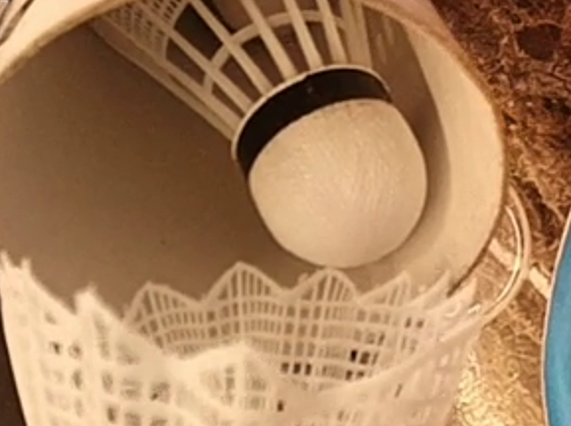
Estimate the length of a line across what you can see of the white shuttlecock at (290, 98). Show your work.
Real size ≈ 2.8 cm
Edges: (233, 147), (369, 32)
Apparent size = √((369 - 233)² + (147 - 32)²) = 178 px
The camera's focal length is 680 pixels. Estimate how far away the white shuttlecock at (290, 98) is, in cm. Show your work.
Distance = focal length · real size / apparent size = 680 · 2.8 / 178 = 10.7 cm
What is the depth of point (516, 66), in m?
0.227
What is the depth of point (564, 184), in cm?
21.3
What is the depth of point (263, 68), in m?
0.100
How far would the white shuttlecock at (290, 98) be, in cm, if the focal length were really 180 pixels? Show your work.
Distance = focal length · real size / apparent size = 180 · 2.8 / 178 = 2.8 cm
